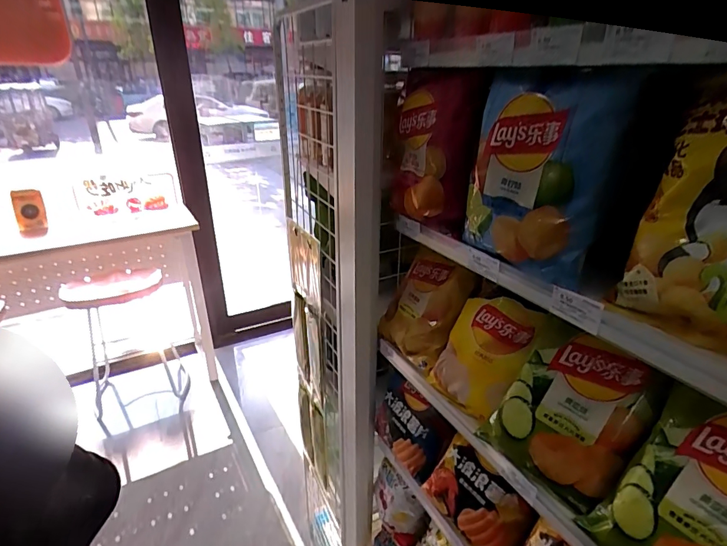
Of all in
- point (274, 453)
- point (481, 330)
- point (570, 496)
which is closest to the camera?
point (570, 496)

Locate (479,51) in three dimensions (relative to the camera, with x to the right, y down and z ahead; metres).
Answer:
(0.115, -0.219, 0.427)

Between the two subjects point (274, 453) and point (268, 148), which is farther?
point (268, 148)

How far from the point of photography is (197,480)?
5.903 ft

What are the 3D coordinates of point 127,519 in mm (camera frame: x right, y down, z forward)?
(-897, 935, 1642)

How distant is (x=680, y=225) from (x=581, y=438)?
24.1 cm

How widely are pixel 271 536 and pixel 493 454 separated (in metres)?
1.401

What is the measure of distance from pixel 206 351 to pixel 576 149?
8.107ft

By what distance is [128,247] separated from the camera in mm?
2144

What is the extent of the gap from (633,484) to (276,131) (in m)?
2.235

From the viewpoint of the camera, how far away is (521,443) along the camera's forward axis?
0.486m

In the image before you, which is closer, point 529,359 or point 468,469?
point 529,359

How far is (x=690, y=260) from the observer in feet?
1.084

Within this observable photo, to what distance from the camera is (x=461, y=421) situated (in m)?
0.597

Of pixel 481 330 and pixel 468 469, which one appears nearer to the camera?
pixel 481 330

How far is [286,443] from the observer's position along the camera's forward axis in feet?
6.410

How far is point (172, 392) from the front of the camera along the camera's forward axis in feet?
7.970

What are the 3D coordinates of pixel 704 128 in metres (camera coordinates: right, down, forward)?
(0.247, -0.105, 0.313)

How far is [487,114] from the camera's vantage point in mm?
454

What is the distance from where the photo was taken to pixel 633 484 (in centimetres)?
40.2

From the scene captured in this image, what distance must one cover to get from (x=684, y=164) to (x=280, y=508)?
1.774 m

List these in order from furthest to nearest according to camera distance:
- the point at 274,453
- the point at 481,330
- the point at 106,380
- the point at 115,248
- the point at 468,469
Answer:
the point at 106,380, the point at 115,248, the point at 274,453, the point at 468,469, the point at 481,330

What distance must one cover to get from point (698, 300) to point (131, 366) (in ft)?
8.569
